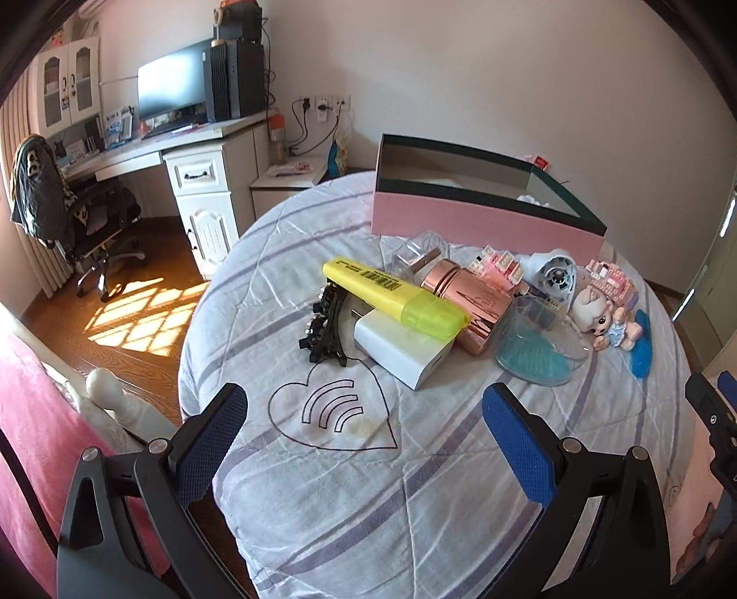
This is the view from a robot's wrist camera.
- I'd like to know the distance between pixel [203, 233] and pixel [246, 252]. In centimetres, please. Number only.
= 104.6
- i need the depth for pixel [232, 226]
In centimetres, please. Number only.
= 104.2
- For this image, is pixel [455, 157] less than 30 centimetres away from the camera?
= no
- how far is it pixel [528, 458] to pixel [232, 226]
In centimetres, please. Number only.
= 119.1
- How far from the camera would you say pixel [203, 233] is in centimetres? Number only.
= 106.9
- Determine the distance from pixel [156, 286] to pixel [275, 519]. In centimetres, please. Number only.
= 156.0
- Please tell me the depth of pixel [275, 519] as seen from the camera. In centimetres, please. Number only.
= 10.0
- is pixel [528, 458] nearer to camera compared to pixel [156, 286]
= yes
